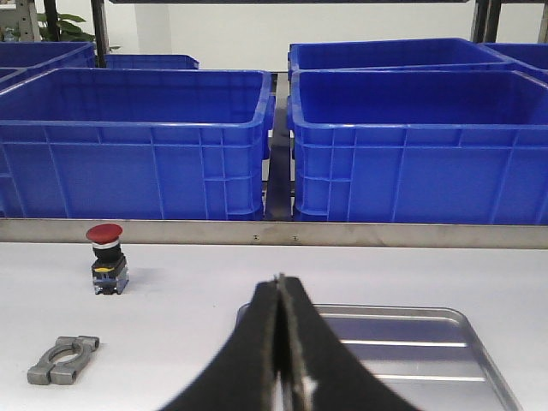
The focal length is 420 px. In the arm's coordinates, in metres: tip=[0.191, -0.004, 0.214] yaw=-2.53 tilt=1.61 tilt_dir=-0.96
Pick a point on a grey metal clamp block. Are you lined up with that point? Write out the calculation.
Grey metal clamp block: at (62, 372)
Going straight down, the gripper lands: below the picture
Gap right in the picture ≈ -0.188 m
Gap up in the picture ≈ 0.193 m
Picture right, in the arm's axes = (cos(yaw), sin(yaw)) = (cos(-2.53), sin(-2.53)) = (-0.819, -0.574)
Picture up, in the arm's axes = (-sin(yaw), cos(yaw)) = (0.574, -0.819)
Move = gap right × picture right + gap up × picture up = -0.188 × (-0.819, -0.574) + 0.193 × (0.574, -0.819) = (0.265, -0.050) m
New position = tip + move = (0.191, -0.004) + (0.265, -0.050) = (0.456, -0.054) m
Length of the move = √(0.265² + (-0.050)²) = 0.270 m
Lined up (within 0.02 m)? 0.270 ≥ 0.02, so no
